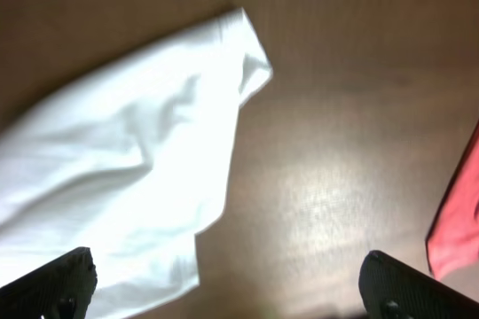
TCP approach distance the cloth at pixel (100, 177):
6.7 inches
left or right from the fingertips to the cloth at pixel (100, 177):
Left
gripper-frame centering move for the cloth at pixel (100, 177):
Left 4.8 inches; down 2.4 inches
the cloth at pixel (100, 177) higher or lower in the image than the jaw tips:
Higher
